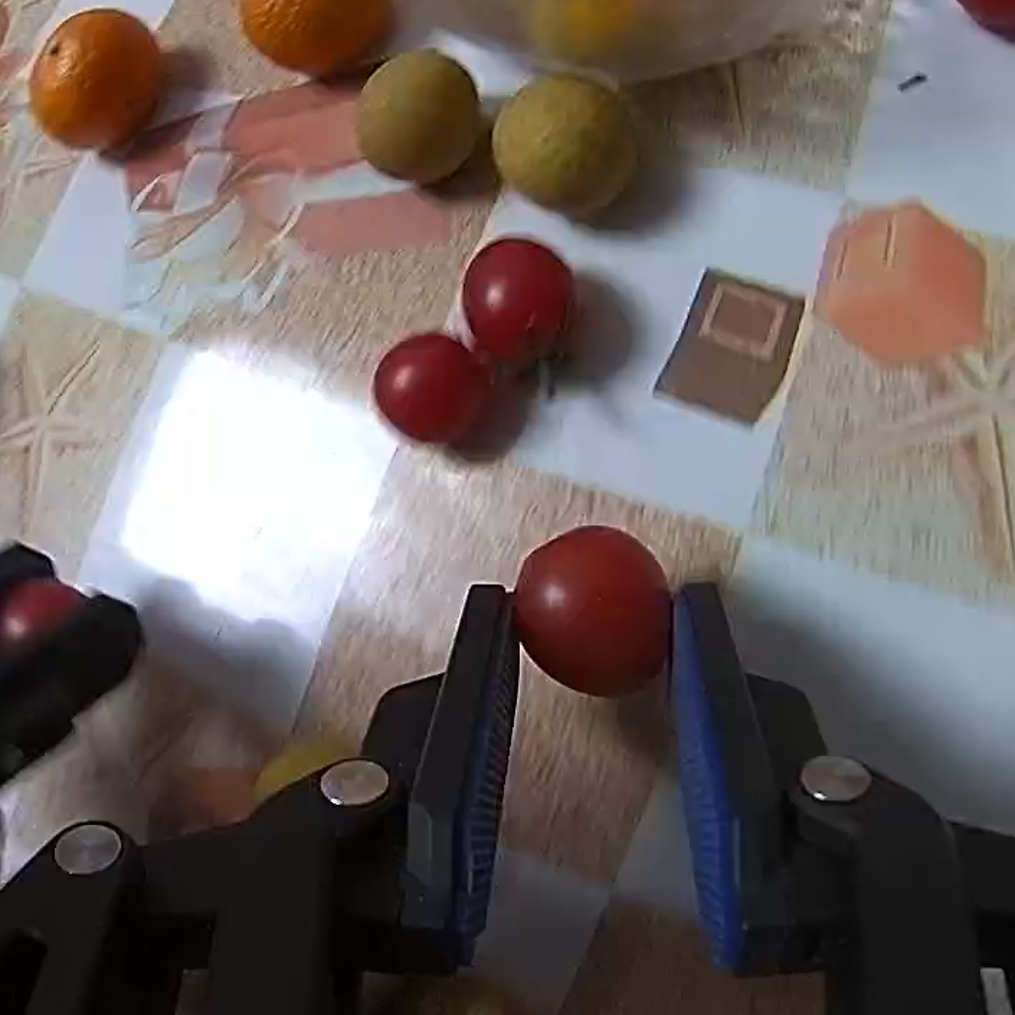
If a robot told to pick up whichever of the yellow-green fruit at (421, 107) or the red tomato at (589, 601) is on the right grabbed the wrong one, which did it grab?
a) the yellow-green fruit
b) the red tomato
a
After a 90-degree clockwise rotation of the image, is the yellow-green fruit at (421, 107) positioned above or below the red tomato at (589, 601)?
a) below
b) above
b
